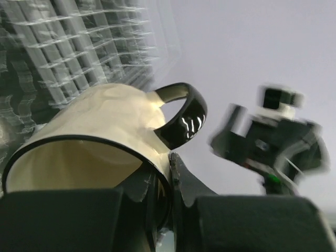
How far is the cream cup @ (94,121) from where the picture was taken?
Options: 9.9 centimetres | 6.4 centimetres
9.9 centimetres
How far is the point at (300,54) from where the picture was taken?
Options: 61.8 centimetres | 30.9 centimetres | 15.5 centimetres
61.8 centimetres
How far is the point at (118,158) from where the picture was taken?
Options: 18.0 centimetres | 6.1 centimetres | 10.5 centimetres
18.0 centimetres
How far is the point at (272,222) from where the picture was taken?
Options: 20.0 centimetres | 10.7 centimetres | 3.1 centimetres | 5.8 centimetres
3.1 centimetres
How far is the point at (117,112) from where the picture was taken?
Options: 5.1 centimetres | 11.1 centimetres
11.1 centimetres
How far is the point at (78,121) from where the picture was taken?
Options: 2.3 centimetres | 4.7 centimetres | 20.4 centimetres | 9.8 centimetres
9.8 centimetres
